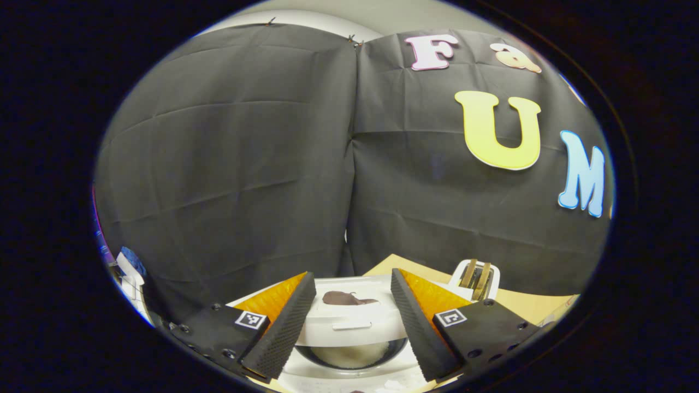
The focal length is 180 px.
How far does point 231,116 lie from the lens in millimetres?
482

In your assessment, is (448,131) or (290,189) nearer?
(448,131)

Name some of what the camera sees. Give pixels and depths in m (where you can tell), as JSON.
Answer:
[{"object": "dark pot", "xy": [349, 355]}, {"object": "white rice cooker lid", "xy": [349, 319]}, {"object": "box", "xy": [475, 278], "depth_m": 0.304}]

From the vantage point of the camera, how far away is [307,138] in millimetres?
691

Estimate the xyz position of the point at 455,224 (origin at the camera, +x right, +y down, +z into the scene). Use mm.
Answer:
(398, 105, 583)

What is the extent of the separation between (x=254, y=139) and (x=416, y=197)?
0.70 metres

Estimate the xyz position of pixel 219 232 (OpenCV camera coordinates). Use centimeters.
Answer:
(-52.9, 14.7, 54.0)

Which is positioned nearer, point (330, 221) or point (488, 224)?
point (488, 224)

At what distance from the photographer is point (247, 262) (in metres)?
0.63

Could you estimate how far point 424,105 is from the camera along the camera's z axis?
1.851 ft

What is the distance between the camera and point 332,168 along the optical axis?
2.583ft

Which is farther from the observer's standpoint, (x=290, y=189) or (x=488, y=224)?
(x=290, y=189)

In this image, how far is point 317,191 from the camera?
769mm

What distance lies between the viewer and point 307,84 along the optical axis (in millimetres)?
615

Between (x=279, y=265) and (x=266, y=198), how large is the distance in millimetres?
366

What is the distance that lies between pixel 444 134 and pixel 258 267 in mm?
1012

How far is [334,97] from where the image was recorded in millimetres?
703

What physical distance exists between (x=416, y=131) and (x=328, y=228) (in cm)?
64.2
